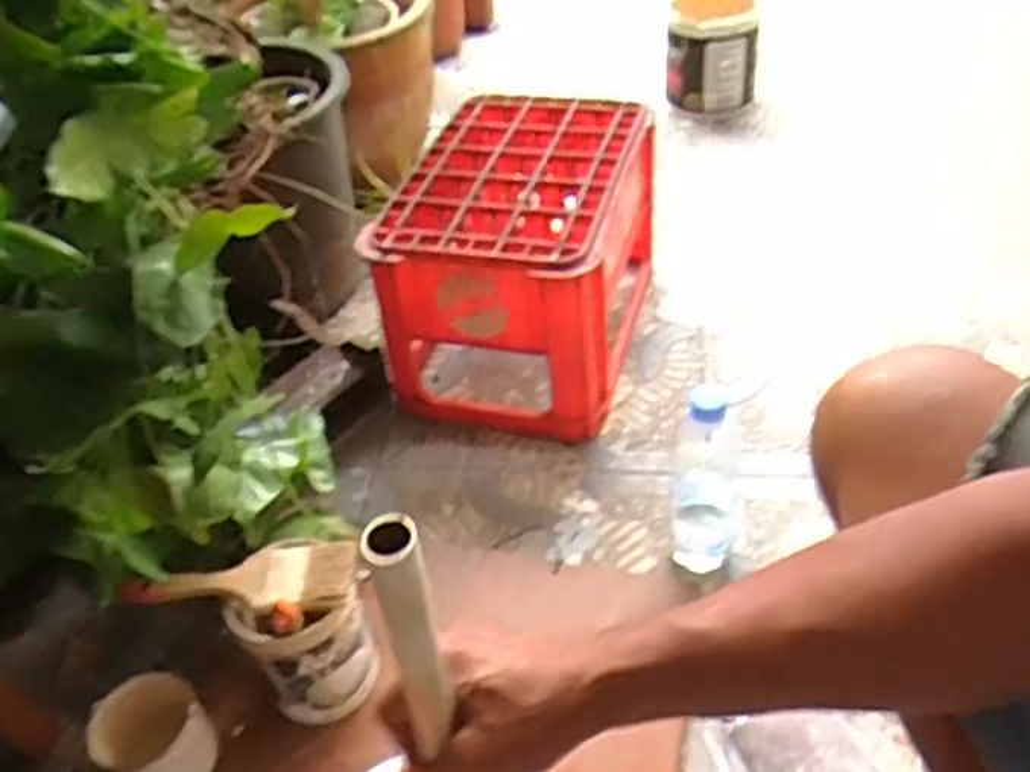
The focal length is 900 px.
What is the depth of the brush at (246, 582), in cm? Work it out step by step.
Edges: (122, 587), (355, 581)
True size across the line of sight ≈ 20.1 cm
Size in the image = √((355 − 122)² + (587 − 581)²) = 233 px
Depth = focal length × true size / size in the image = 900 × 20.1 / 233 = 77.6 cm
